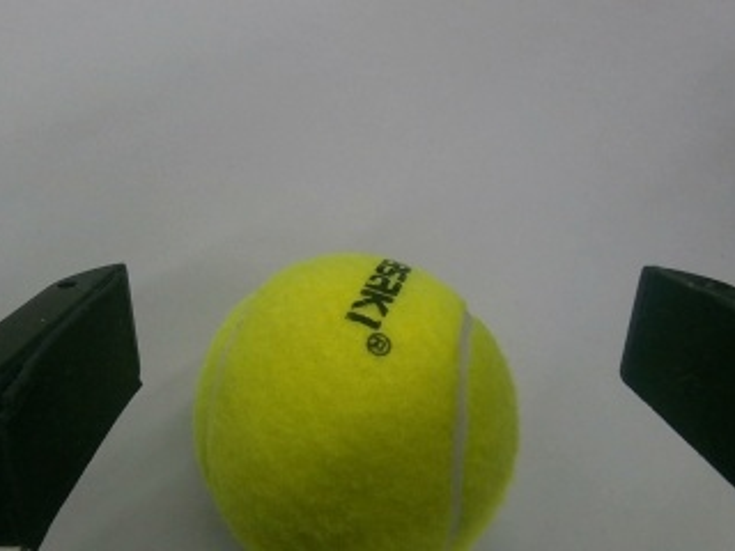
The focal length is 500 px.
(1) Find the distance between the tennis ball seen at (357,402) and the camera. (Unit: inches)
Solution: 3.0 inches.
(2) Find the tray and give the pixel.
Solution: I don't see any tray in this image.
